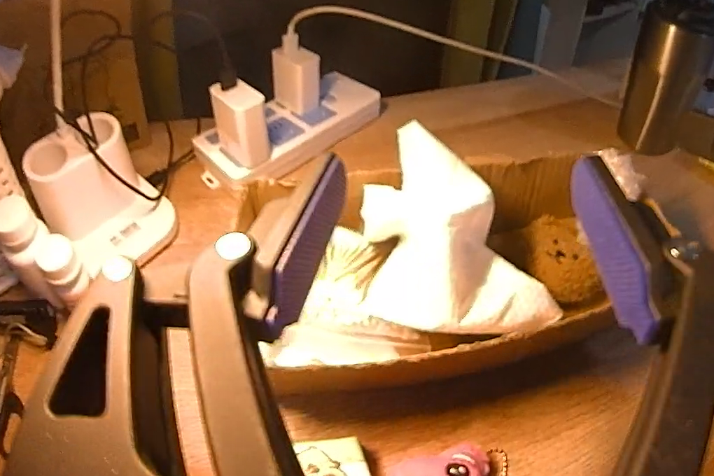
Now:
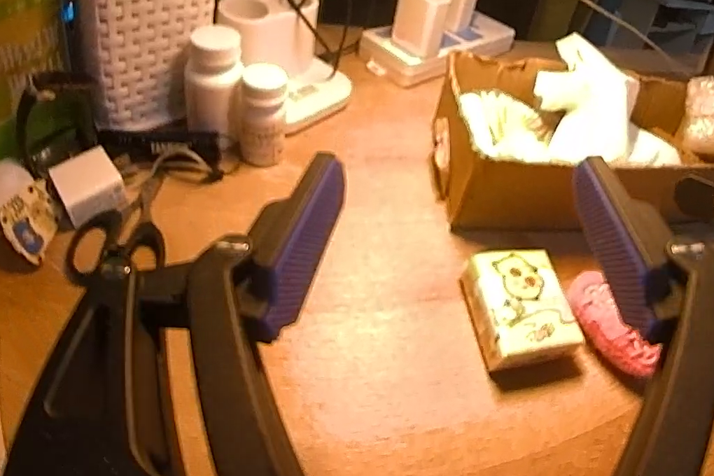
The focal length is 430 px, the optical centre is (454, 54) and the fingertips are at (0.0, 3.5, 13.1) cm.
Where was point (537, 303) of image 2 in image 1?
out of view
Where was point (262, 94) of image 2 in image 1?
[54, 275]
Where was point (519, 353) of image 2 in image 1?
out of view
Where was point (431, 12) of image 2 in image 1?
[240, 120]
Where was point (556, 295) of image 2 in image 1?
out of view
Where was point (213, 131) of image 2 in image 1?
[43, 298]
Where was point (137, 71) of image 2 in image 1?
out of view
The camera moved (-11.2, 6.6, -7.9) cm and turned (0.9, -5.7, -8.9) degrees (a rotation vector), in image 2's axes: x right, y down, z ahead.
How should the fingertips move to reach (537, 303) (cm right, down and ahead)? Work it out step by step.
Same point in image 1: out of view, so can't triangulate
Estimated depth ≈ 18.3 cm
Right of the camera ≈ 4.1 cm
Down from the camera ≈ 12.3 cm
From the fingertips = (right, down, depth) - fingertips = (4.1, 12.3, 18.3) - (0.0, 3.5, 13.1) = (4.1, 8.8, 5.2) cm
If I closed now, would that point be between the fingertips? no
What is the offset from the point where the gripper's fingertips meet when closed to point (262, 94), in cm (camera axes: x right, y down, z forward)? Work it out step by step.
Same point in image 1: (54, 275)
Lens distortion: too large to triangulate
Estimated depth ≈ 23.1 cm
Right of the camera ≈ -11.1 cm
Down from the camera ≈ 2.3 cm
From the fingertips = (right, down, depth) - fingertips = (-11.1, 2.3, 23.1) - (0.0, 3.5, 13.1) = (-11.1, -1.2, 10.0) cm
If I closed now, would that point be between the fingertips? no
